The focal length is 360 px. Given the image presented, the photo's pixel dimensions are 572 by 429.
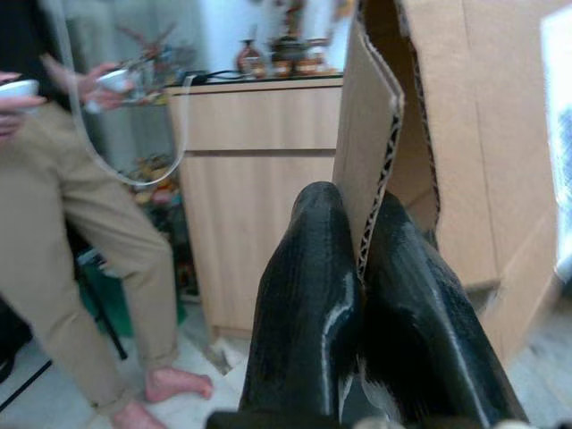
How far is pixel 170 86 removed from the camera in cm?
94.9

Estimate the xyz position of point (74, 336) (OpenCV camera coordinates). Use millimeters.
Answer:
(-502, 299, 857)

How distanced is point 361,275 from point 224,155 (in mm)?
973

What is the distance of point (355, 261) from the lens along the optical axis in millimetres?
61

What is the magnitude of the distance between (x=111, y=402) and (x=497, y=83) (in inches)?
43.87

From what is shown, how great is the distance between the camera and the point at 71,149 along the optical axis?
33.07 inches

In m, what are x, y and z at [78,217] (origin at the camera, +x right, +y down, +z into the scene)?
(-0.496, 0.017, 0.862)

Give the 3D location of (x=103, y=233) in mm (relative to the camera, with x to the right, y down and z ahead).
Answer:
(-453, 57, 896)

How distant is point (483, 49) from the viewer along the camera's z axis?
0.10m

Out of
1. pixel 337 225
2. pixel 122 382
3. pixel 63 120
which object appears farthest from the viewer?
pixel 122 382

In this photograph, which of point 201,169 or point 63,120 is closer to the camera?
point 63,120

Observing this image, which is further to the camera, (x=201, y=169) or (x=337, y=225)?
(x=201, y=169)

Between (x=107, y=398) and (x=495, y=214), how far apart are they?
1.09 m

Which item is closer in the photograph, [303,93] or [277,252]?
[277,252]

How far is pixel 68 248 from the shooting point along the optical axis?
2.787 ft

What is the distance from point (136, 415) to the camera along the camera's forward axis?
0.97 meters

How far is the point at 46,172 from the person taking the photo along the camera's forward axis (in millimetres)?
804

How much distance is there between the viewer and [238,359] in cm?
127.8

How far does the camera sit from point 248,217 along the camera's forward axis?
1065 mm

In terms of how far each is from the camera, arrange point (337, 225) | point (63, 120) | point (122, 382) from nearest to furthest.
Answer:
point (337, 225) → point (63, 120) → point (122, 382)

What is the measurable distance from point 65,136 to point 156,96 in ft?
1.46

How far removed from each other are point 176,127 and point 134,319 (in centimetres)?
53.9

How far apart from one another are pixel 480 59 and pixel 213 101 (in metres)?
0.91
